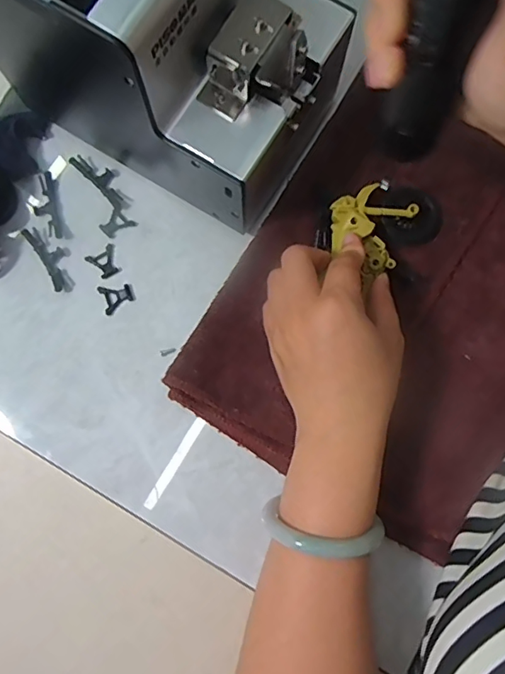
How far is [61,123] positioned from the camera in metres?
0.354

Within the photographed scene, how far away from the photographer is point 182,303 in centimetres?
34.5

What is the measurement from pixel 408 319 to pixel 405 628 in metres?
0.194

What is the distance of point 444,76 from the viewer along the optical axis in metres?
0.201

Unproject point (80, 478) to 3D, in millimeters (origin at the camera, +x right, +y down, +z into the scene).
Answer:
(-111, 91, 326)

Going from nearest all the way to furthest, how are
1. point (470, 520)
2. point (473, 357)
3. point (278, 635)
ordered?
1. point (278, 635)
2. point (470, 520)
3. point (473, 357)

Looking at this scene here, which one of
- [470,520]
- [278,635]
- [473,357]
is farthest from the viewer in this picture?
[473,357]

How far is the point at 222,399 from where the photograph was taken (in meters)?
0.320

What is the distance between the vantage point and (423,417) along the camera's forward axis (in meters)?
0.319

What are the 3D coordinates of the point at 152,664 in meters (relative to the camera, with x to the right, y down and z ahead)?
(-0.062, 0.200, 0.309)

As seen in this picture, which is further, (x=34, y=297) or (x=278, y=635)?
(x=34, y=297)

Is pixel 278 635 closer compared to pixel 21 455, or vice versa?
pixel 278 635

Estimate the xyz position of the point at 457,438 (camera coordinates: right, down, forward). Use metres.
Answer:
(0.126, 0.063, 0.311)

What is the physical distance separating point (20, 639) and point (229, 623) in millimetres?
131

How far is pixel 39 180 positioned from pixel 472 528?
0.360 meters

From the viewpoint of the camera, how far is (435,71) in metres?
0.200

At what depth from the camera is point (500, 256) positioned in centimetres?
34.5

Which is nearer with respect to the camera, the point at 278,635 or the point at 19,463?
the point at 278,635

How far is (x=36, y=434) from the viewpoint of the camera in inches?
13.01

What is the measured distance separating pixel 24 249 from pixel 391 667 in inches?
14.21

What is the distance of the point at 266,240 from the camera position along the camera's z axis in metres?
0.339

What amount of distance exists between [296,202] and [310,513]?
0.663 feet

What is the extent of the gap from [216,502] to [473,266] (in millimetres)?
233
